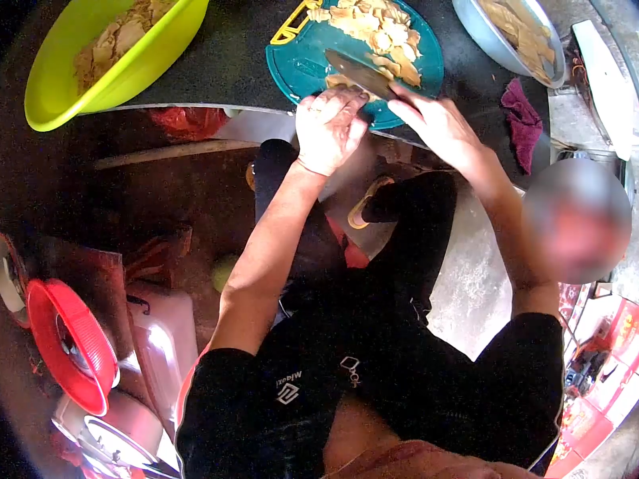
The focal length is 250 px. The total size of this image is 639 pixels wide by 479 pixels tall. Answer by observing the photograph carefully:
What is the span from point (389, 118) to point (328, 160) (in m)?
0.115

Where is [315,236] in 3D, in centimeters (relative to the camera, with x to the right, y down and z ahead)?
(-0.9, -0.6, 58.5)

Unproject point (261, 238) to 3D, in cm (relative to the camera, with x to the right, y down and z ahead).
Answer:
(-8.1, -0.2, 33.7)

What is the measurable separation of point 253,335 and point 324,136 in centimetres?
26.8

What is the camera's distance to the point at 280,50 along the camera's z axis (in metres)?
0.279

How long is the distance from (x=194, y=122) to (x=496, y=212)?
728 millimetres

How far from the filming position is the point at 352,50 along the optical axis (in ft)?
0.948

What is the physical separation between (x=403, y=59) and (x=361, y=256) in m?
0.470

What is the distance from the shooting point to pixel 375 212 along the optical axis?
92.8 cm

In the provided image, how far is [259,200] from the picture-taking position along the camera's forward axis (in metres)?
0.528

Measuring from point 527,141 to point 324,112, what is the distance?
1.434ft

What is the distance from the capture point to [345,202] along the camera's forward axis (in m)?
1.022

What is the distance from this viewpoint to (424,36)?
0.942 feet

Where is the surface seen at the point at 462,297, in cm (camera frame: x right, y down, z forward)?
(81.5, 33.8, 121.7)

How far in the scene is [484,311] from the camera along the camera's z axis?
1263 millimetres

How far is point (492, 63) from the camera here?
0.312 metres

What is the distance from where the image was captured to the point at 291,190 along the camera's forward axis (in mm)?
345

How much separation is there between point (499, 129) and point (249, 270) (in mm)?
521
